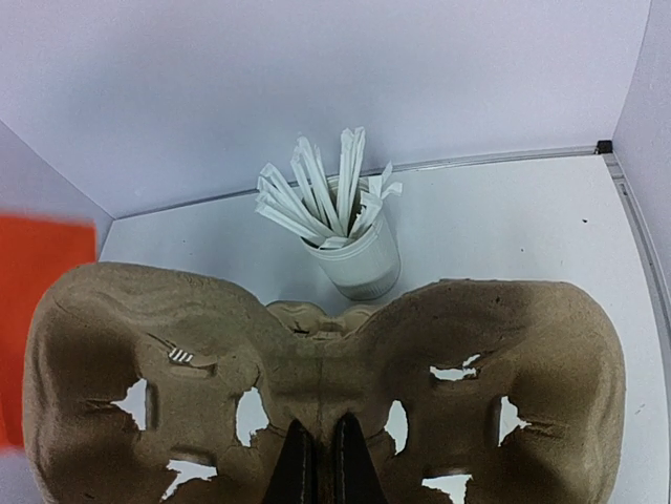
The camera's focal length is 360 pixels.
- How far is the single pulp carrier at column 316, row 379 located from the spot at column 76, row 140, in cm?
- 76.3 cm
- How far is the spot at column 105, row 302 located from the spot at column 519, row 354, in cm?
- 13.7 cm
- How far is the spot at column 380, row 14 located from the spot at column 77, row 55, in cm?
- 47.0 cm
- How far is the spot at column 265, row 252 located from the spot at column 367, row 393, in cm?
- 54.4 cm
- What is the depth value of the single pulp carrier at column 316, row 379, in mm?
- 89 mm
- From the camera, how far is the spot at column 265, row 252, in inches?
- 24.3 in
